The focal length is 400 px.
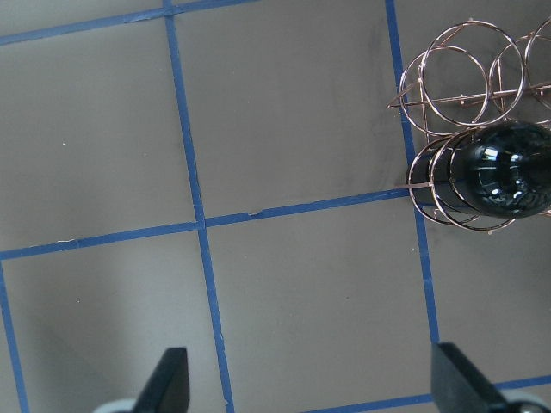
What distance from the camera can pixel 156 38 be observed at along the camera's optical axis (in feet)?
1.433

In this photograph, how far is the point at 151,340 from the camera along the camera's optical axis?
455 millimetres

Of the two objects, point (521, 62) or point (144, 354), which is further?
point (144, 354)

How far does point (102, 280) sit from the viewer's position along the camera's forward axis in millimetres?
452

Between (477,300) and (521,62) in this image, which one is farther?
(477,300)

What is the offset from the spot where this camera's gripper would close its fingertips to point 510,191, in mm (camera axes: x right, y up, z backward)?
(146, 69, -110)

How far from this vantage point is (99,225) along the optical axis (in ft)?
1.473

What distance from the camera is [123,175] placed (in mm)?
446

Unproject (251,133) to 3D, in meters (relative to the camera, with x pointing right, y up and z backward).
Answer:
(-0.032, 0.078, -0.442)

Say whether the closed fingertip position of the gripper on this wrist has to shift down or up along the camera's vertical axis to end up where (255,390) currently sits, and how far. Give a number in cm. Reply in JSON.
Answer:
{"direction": "down", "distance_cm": 15.5}

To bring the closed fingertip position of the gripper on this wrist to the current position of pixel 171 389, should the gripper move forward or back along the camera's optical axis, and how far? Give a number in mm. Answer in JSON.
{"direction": "back", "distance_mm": 38}

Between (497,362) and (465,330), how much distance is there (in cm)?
5.3

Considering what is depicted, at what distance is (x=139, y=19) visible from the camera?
1.430 feet

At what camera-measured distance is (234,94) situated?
439 millimetres

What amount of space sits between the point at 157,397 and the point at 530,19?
513 mm

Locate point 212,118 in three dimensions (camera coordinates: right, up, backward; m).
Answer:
(-0.076, 0.095, -0.441)

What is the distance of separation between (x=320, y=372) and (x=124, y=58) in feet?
1.363

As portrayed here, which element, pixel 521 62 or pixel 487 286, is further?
pixel 487 286

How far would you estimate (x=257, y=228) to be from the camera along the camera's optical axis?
1.467ft

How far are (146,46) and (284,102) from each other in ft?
0.537

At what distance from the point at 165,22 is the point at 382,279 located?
37.3 centimetres

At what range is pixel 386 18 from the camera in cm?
43.3

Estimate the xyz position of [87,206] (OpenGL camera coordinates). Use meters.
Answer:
(-0.218, -0.002, -0.448)

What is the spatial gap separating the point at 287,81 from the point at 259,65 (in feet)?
0.114

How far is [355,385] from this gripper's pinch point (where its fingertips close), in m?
0.340
